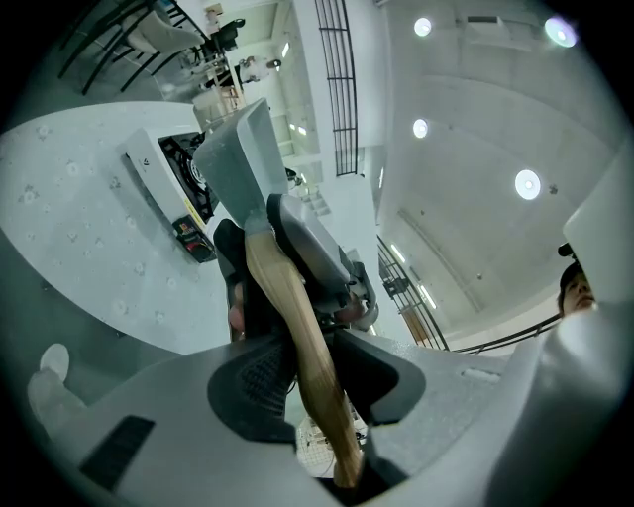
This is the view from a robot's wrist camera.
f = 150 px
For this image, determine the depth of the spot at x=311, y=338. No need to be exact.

9 cm

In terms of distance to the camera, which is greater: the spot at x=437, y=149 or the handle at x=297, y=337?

The spot at x=437, y=149

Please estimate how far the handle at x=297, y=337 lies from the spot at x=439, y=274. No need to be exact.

592 cm

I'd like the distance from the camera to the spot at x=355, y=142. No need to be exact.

387 cm

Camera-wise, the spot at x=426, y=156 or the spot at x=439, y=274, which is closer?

The spot at x=426, y=156

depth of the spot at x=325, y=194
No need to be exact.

372 cm

